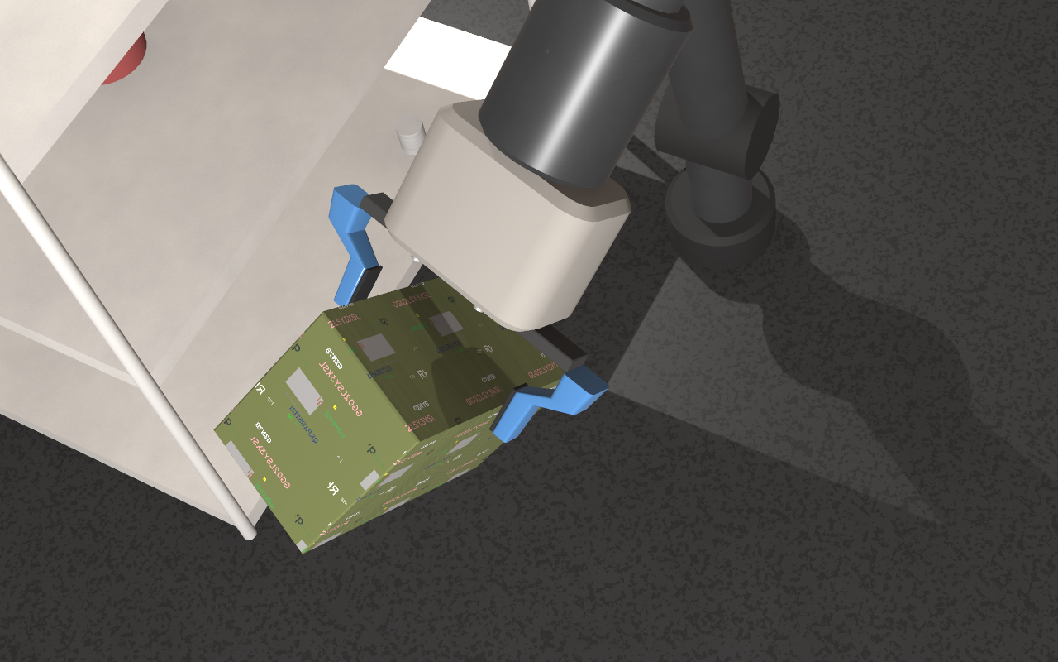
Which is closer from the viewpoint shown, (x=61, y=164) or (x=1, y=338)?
(x=61, y=164)

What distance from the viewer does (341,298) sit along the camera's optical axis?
672mm

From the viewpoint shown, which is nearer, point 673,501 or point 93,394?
point 673,501

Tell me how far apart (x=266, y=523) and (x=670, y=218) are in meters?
0.32

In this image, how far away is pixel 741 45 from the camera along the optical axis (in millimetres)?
1114

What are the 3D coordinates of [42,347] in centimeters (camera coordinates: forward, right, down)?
(103.9, -32.2, 1.1)

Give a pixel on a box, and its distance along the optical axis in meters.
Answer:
(378, 408), 0.596 meters

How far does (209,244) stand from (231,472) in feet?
0.62

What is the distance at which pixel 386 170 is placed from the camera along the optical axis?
42.47 inches

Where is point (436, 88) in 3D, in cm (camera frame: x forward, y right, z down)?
(111.1, -6.5, -17.1)

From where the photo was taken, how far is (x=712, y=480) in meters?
0.94

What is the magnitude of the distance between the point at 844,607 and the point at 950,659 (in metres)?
0.06

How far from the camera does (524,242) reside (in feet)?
1.96

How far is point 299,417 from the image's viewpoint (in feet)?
2.02

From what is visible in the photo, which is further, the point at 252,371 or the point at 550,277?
the point at 252,371

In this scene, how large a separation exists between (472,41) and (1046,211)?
41.4 centimetres

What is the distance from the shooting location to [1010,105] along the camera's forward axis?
1058 millimetres

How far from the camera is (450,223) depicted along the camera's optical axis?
0.61 metres
